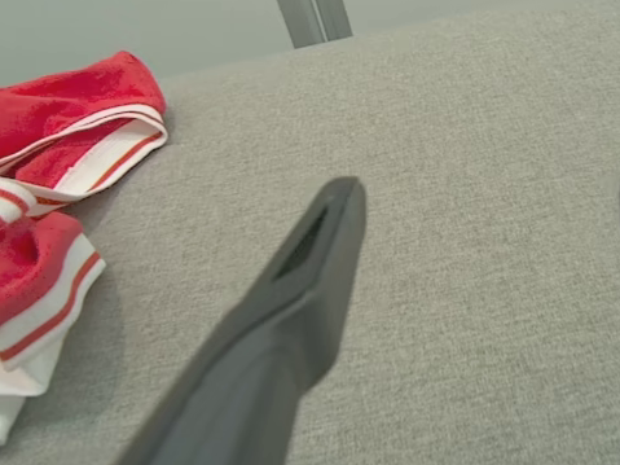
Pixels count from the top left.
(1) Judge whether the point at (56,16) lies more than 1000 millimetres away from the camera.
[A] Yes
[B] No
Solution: B
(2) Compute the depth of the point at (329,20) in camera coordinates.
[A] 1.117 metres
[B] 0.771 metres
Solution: B
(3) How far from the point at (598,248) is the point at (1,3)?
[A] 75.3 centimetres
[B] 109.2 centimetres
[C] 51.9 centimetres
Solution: A
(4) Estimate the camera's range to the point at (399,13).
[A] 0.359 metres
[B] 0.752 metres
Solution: B
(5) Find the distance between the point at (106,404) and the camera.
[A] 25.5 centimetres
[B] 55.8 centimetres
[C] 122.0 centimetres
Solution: A
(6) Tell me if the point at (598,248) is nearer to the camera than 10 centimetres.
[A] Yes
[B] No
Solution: B
